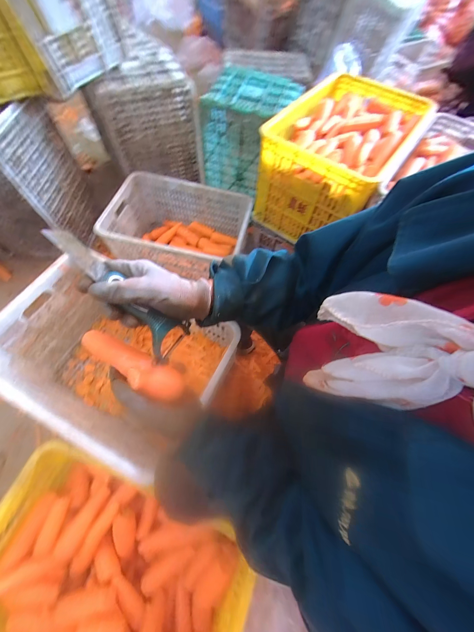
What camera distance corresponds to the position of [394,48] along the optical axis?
4.447 ft

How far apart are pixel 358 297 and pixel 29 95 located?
123.5cm

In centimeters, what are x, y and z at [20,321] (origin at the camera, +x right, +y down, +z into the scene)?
(-63.8, 1.6, 67.9)

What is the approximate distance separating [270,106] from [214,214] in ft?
1.431

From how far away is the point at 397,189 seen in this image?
22.2cm

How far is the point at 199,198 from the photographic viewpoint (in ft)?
3.345

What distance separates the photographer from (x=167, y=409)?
29.8 cm

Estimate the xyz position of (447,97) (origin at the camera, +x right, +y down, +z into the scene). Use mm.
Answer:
(1368, -1418, 1492)

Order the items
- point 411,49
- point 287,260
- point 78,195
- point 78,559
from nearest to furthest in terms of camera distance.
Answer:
point 287,260
point 78,559
point 78,195
point 411,49

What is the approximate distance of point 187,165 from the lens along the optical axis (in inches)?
44.57

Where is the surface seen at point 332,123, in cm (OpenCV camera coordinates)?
(31.3, -63.0, 74.9)

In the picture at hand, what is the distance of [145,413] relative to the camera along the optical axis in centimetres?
28.0

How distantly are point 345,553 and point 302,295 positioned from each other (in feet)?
0.876

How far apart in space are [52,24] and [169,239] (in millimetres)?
765

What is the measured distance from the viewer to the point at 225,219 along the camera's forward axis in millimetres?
1081

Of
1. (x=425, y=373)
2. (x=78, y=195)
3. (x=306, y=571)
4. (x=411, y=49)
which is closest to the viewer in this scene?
(x=425, y=373)

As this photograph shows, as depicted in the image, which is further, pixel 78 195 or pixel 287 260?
pixel 78 195

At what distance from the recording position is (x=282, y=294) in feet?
1.083

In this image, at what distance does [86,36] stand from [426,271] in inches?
52.06

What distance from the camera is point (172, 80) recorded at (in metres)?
0.895

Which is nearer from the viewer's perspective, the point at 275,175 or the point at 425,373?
the point at 425,373

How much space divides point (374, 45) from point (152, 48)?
1146 millimetres
